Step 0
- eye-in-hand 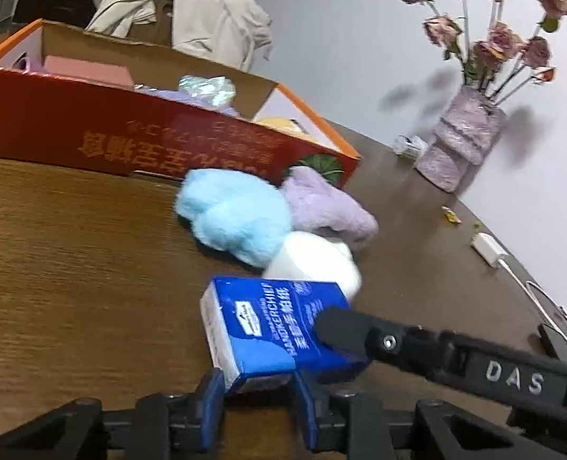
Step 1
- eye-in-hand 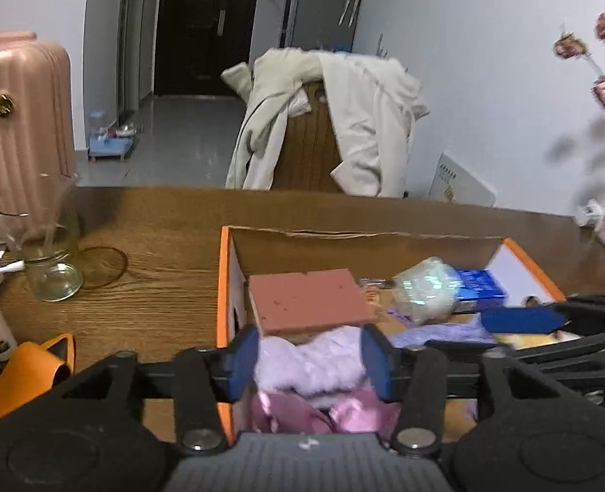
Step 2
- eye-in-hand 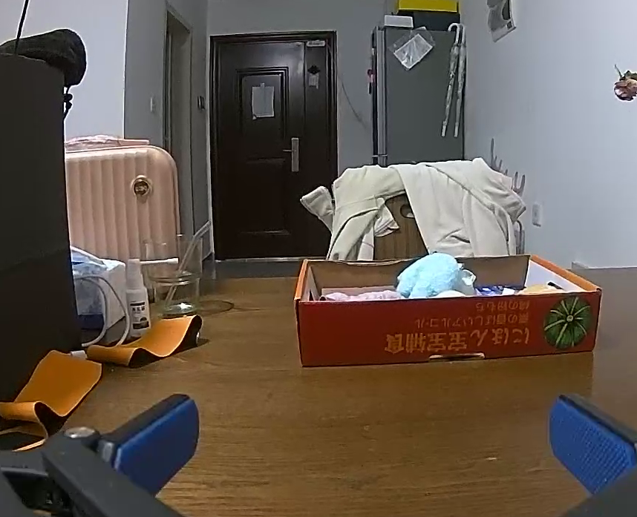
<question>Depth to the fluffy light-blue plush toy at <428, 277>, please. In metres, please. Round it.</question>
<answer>0.68 m</answer>
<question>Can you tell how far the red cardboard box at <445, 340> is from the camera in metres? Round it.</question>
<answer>0.56 m</answer>
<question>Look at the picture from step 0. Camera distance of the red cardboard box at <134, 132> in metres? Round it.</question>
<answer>0.27 m</answer>
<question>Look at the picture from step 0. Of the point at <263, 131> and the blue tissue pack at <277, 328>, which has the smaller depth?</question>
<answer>the blue tissue pack at <277, 328></answer>
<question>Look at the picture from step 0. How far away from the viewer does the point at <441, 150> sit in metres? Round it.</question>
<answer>0.84 m</answer>
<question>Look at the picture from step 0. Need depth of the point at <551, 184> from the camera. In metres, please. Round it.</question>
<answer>0.70 m</answer>
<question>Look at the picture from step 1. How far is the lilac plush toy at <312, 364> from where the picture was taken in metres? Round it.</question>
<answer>0.24 m</answer>
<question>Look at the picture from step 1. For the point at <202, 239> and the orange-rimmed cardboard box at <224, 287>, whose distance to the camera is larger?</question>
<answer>the point at <202, 239></answer>
